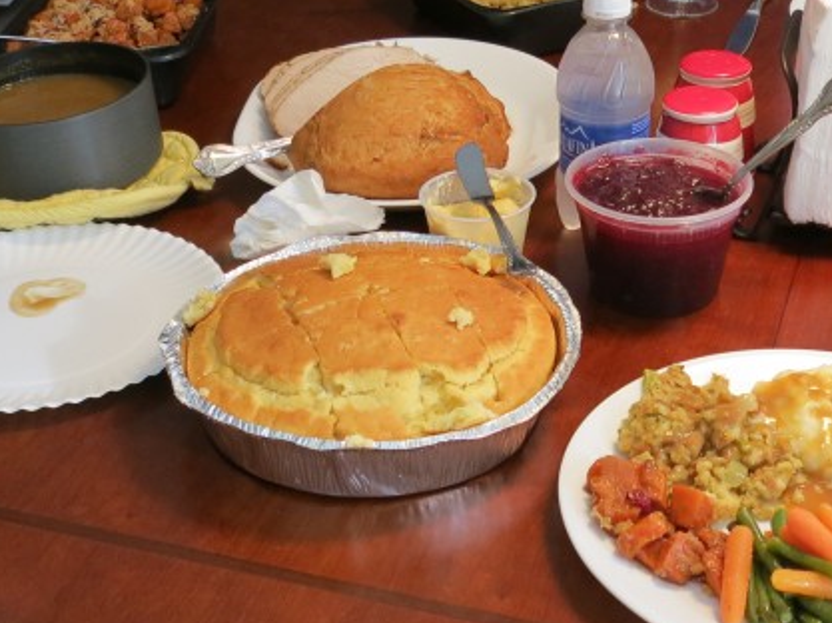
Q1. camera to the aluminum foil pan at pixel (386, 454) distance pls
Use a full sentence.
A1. The estimated depth of the aluminum foil pan at pixel (386, 454) from the camera is 94.0cm.

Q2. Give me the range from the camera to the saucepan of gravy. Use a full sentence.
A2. The distance between the lens and the saucepan of gravy is 117.1cm.

